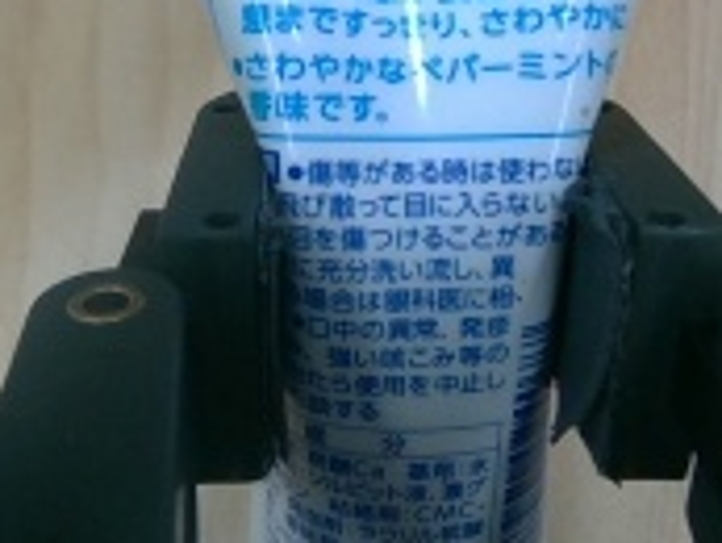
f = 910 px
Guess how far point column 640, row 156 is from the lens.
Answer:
about 9.2 cm
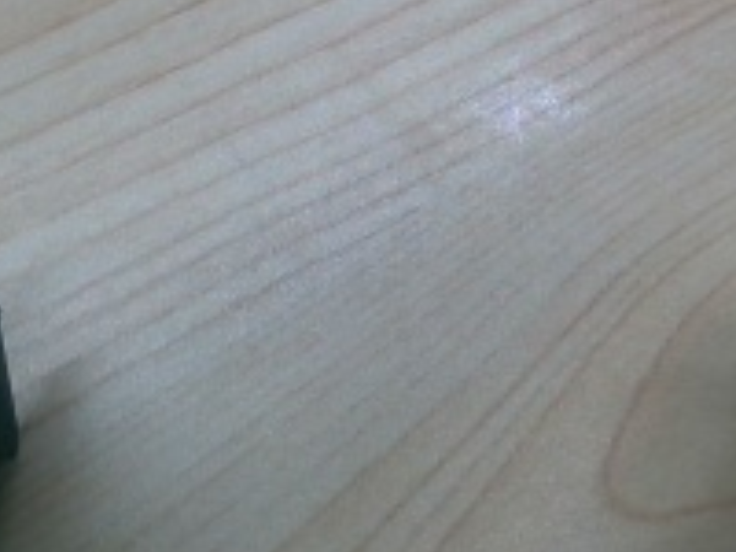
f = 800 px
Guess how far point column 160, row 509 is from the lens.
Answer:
about 9.1 cm
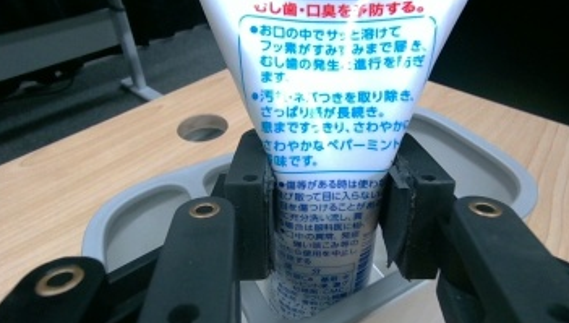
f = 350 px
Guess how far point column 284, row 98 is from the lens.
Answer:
about 8.4 cm
